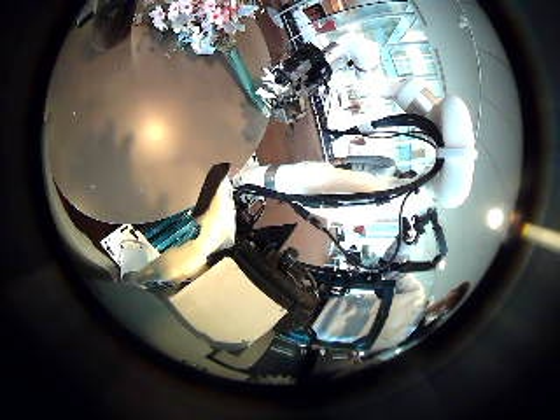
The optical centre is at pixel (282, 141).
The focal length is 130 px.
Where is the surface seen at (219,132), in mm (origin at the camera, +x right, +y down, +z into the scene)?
(-167, -26, 334)

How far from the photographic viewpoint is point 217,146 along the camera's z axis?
32.6 cm

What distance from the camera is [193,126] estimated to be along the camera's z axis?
0.28 m

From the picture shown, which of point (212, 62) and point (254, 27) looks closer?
point (212, 62)

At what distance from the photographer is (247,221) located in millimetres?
436

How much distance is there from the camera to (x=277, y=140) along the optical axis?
1.88 m

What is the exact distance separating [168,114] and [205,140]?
0.354 feet

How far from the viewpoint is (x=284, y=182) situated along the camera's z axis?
13.34 inches

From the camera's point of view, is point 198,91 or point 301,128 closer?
point 198,91

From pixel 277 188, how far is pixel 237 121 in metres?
0.23

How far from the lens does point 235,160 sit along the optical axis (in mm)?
365

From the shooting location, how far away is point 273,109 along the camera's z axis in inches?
13.12

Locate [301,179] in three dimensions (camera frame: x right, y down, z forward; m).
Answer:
(0.048, 0.091, 0.313)

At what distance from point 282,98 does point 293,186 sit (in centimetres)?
22.5

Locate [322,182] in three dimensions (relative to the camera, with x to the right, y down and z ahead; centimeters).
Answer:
(9.1, 9.2, 28.3)

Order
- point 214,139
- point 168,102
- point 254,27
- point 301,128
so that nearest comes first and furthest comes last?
point 168,102 → point 214,139 → point 254,27 → point 301,128

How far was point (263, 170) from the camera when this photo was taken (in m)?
0.40

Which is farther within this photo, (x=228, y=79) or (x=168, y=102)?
(x=228, y=79)

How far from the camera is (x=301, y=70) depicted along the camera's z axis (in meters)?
0.33

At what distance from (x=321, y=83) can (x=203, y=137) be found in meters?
0.37

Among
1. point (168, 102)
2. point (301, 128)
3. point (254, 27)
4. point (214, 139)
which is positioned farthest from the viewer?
point (301, 128)

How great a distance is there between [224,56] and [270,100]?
0.22m

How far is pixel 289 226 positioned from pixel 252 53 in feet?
2.15
